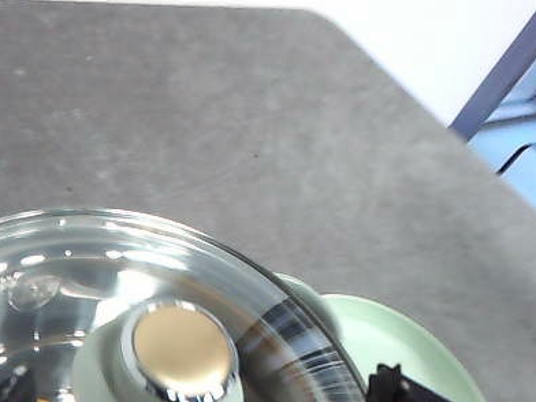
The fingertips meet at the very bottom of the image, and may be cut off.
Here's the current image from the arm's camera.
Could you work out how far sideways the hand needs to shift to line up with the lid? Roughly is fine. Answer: Left: 0.09 m.
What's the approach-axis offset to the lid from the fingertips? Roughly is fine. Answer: Roughly 0.18 m.
